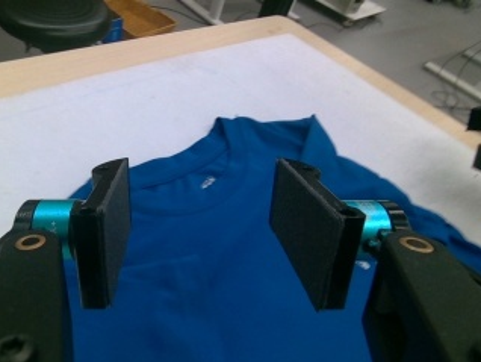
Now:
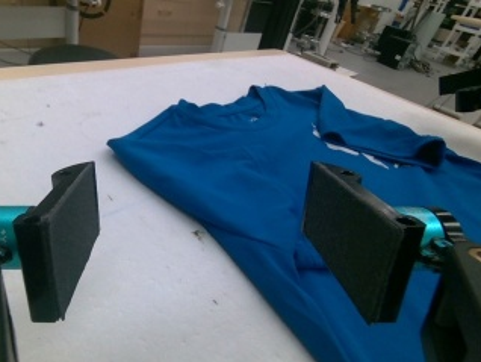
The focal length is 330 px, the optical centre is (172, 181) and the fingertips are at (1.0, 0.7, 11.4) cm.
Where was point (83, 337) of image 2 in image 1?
out of view
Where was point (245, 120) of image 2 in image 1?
[196, 186]
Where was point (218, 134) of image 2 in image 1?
[151, 224]
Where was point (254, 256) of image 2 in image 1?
out of view
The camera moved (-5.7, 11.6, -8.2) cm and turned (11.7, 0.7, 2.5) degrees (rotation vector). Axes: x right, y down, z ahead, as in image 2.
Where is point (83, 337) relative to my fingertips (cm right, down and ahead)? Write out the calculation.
Match in image 1: out of view, so can't triangulate
Depth ≈ 13.3 cm
Right of the camera = (x − centre x) × depth / focal length = (83 − 172) × 13.3 / 330 = -3.6 cm
Down from the camera = (y − centre y) × depth / focal length = (337 − 181) × 13.3 / 330 = 6.3 cm
From the fingertips = (right, down, depth) − fingertips = (-3.6, 6.3, 13.3) − (1.0, 0.7, 11.4) = (-4.6, 5.6, 1.9) cm
Between the fingers? no
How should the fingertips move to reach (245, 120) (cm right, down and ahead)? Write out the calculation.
Match in image 1: (196, 186)
Lens distortion: small
Without the rotation = (196, 186) rotated by (-11.7, -0.7, -2.5) degrees = (194, 254)
Shift in y = 254 − 120 = 134 px
Pixels from centre = 254 − 181 = 73 px
Depth = (focal length × move down − pixels from centre × move ahead) / shift = (330 × 11.6 − 73 × (-8.2)) / 134 = (3828 − (-598.6)) / 134 = 4426.6 / 134 = 33.0 cm
Right of the camera = (x − centre x) × depth / focal length = (245 − 172) × 33.0 / 330 = 7.3 cm
Down from the camera = (y − centre y) × depth / focal length = (120 − 181) × 33.0 / 330 = -6.1 cm
From the fingertips = (right, down, depth) − fingertips = (7.3, -6.1, 33.0) − (1.0, 0.7, 11.4) = (6.3, -6.8, 21.6) cm
Between the fingers? no
